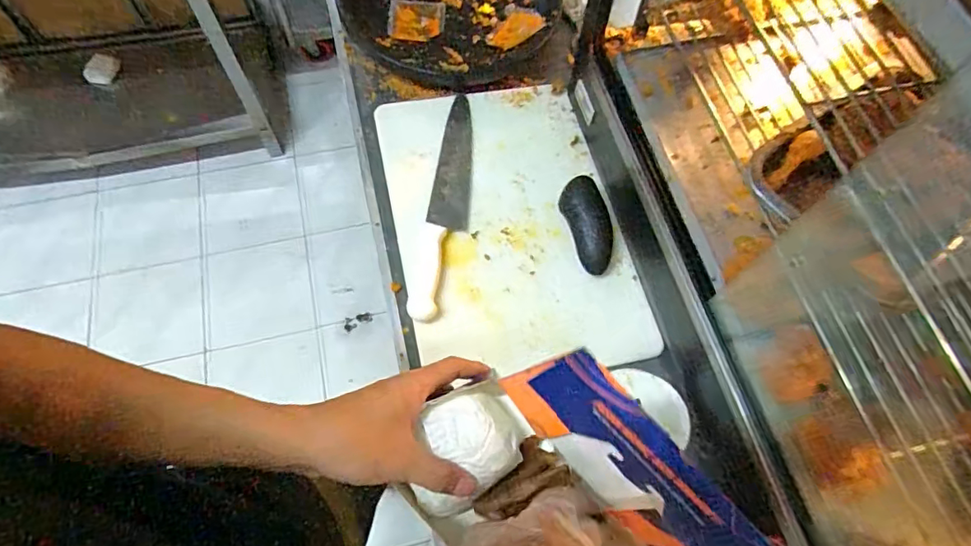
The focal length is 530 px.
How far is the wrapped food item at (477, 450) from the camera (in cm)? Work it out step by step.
Opposite edges: (462, 394), (462, 513)
Real span ≈ 8.9 cm
Apparent span = 513 - 394 = 119 px
Distance = focal length × real span / apparent span = 530 × 8.9 / 119 = 39.6 cm
